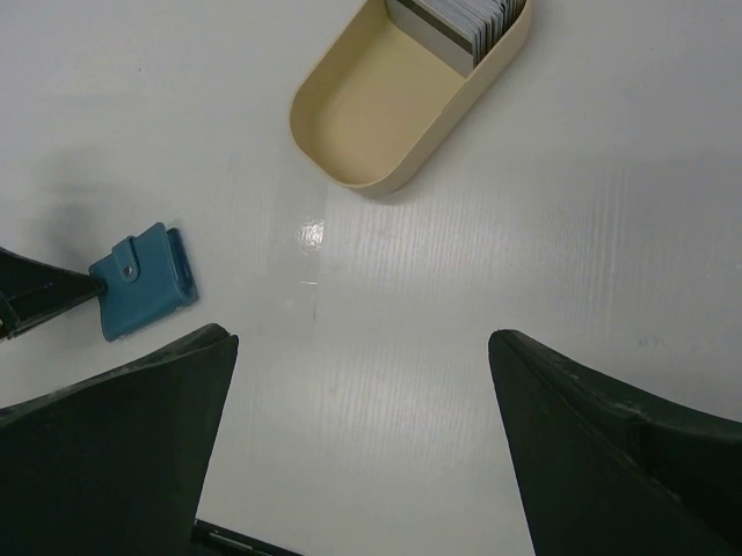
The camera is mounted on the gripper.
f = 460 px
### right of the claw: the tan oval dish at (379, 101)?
yes

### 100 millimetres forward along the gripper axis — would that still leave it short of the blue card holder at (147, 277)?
yes

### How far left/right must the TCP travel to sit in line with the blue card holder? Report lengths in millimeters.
195 left

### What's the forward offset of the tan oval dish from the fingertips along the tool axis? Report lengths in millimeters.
247

